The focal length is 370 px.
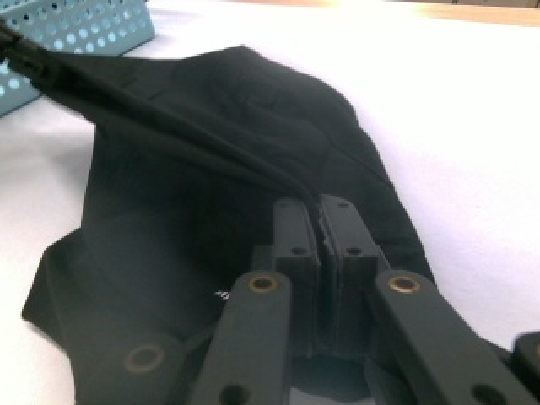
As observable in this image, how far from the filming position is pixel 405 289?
0.07m

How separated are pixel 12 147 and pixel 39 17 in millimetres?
138

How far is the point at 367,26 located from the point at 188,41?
0.21 m

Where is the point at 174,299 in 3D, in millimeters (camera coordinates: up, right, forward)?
(-44, -43, 166)

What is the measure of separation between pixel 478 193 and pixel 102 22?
1.376ft

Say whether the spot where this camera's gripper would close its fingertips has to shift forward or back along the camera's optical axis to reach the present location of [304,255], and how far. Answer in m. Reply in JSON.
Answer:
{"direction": "back", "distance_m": 0.034}

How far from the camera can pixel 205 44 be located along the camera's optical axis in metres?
0.42

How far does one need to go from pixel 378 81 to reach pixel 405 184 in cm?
12.6

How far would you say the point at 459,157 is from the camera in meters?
0.22

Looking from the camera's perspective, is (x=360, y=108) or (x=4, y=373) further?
(x=360, y=108)

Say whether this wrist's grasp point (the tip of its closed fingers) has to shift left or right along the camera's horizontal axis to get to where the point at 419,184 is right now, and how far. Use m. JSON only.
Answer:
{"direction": "right", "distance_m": 0.077}

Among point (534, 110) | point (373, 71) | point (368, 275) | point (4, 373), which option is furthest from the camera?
point (373, 71)

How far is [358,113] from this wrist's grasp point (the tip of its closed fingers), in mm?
187

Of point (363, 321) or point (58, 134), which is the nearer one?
point (363, 321)

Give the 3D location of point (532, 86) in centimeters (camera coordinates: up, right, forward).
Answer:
(8.5, 19.3, 26.3)

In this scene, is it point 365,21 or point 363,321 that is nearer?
point 363,321

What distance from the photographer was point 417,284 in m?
0.07

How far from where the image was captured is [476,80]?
0.28 metres

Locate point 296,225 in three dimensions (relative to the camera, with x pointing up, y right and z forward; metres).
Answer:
(-0.006, 0.007, 0.092)

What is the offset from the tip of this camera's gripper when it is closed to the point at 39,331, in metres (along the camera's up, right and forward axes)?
(-0.060, -0.130, 0.078)

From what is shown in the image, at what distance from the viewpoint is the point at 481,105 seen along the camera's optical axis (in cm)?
25.7

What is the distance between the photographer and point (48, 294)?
0.625 feet

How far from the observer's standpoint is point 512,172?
20.7 cm

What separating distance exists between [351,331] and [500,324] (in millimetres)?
107

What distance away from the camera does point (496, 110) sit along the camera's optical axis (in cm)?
25.0

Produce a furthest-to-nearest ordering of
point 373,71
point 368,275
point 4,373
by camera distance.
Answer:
point 373,71 > point 4,373 > point 368,275
